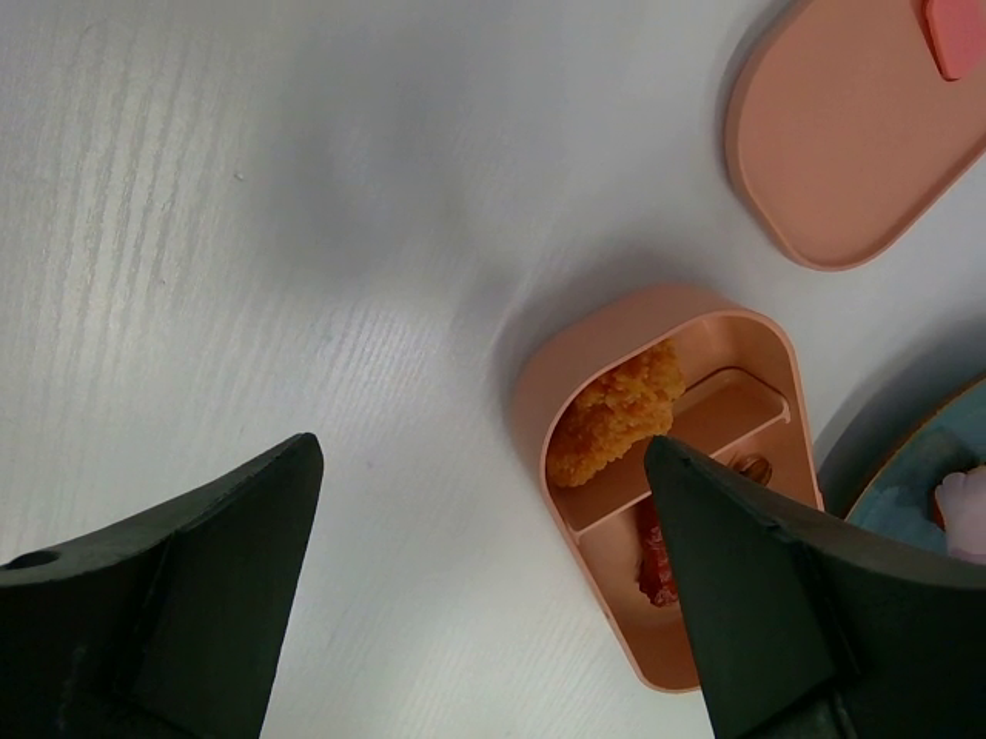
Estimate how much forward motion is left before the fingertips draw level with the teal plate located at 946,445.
~9.3 centimetres.
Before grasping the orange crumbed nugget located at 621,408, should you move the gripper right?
Yes.
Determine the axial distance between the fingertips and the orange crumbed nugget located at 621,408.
~4.1 centimetres.
